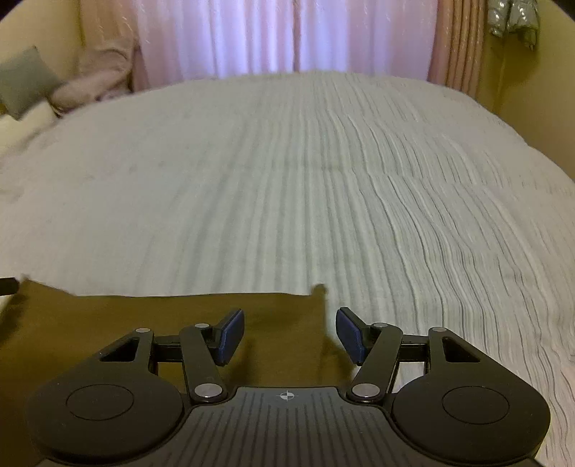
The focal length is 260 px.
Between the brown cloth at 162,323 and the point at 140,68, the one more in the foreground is the brown cloth at 162,323.
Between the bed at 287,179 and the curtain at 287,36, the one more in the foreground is the bed.
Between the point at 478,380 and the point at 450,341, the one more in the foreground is the point at 478,380.
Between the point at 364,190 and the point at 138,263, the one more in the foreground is the point at 138,263.
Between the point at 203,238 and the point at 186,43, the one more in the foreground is the point at 203,238.
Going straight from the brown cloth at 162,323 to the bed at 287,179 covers 23 centimeters.
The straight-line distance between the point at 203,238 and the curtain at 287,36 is 145 centimeters.
